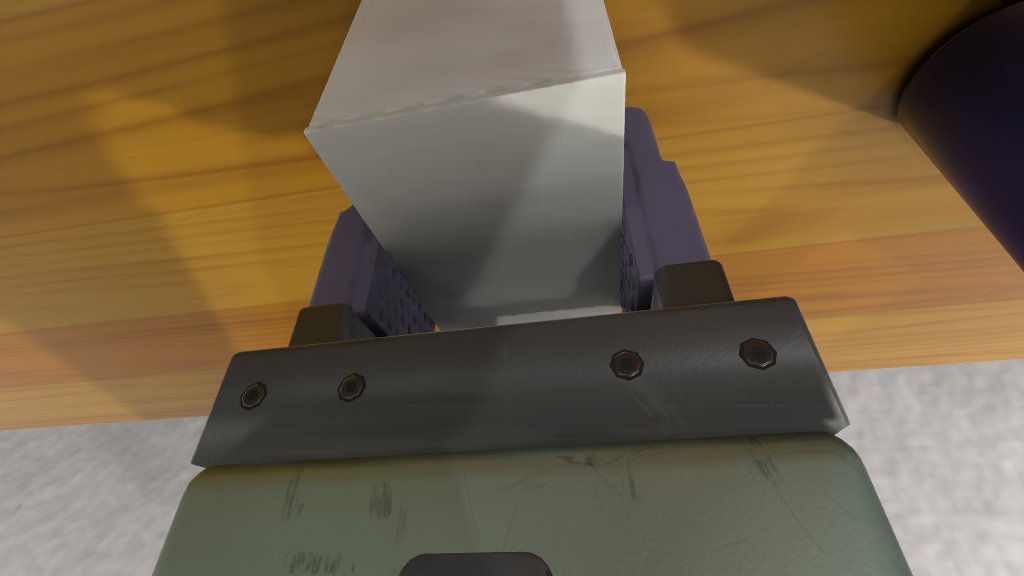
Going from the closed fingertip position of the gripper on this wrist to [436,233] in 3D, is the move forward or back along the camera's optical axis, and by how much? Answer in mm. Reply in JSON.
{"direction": "back", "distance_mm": 34}

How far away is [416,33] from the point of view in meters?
0.085

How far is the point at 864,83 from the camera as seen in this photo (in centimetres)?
16.4

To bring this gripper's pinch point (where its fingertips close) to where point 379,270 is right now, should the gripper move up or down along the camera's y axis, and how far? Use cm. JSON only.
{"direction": "down", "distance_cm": 2.7}

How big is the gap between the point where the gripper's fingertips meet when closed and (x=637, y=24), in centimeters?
7.4

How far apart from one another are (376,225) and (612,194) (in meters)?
0.049

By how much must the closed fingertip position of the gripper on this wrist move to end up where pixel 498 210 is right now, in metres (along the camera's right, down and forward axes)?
(-0.003, 0.015, -0.040)

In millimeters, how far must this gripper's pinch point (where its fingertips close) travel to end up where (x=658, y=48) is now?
78

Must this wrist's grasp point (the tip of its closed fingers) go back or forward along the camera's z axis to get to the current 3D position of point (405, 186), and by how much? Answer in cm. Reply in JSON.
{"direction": "back", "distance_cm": 4.5}

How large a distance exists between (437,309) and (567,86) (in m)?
0.071

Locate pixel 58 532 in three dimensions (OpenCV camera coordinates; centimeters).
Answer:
(-126.9, 68.4, 120.8)

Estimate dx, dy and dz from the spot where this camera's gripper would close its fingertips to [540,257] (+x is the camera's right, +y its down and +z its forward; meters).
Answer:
(0.007, 0.024, -0.027)

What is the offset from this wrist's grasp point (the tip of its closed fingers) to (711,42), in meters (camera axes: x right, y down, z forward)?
(0.070, -0.055, 0.023)

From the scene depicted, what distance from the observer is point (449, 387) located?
6.6cm

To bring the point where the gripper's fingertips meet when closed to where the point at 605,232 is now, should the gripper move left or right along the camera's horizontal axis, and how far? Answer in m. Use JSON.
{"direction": "right", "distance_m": 0.020}

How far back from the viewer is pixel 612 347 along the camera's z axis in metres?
0.065

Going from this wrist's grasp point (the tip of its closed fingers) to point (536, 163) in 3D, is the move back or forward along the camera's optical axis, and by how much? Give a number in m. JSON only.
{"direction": "back", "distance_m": 0.050}

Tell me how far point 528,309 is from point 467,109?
62 millimetres

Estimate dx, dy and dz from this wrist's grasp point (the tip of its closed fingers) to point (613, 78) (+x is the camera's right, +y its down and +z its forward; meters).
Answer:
(0.015, 0.000, -0.063)

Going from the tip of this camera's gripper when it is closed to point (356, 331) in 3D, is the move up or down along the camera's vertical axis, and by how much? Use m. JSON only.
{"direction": "down", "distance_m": 0.040}
